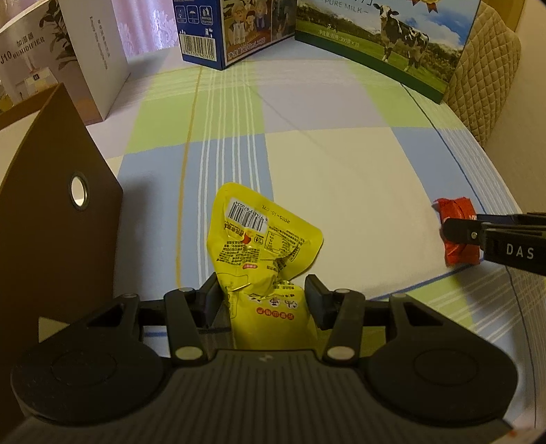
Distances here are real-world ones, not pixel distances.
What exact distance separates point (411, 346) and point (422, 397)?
20mm

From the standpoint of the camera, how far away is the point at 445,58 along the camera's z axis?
24.2 centimetres

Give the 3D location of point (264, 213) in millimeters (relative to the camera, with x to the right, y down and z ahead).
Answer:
(-6, -5, 166)

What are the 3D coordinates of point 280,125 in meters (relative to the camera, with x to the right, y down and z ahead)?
(0.008, -0.098, 0.251)

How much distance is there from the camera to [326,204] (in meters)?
0.205

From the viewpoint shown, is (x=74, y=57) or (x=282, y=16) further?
(x=282, y=16)

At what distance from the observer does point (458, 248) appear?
0.171m

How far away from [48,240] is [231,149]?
17.5 cm

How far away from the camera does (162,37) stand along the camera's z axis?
927 millimetres

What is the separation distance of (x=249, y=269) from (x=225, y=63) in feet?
0.980

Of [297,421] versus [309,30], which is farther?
[309,30]

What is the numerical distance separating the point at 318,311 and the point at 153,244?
0.133 metres

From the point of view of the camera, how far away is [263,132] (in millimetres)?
245

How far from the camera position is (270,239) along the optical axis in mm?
159

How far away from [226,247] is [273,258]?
2.7 cm

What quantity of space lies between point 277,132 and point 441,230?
182 mm

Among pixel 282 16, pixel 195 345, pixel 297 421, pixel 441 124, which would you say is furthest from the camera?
pixel 282 16

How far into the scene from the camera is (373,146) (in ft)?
0.797

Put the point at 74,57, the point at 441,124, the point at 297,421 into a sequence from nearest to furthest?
the point at 297,421 → the point at 74,57 → the point at 441,124

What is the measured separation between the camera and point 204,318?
103mm

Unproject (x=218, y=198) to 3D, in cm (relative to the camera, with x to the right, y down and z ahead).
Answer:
(-3.5, -1.5, 16.2)

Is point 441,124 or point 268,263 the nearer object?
point 268,263

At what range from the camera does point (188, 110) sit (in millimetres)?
262
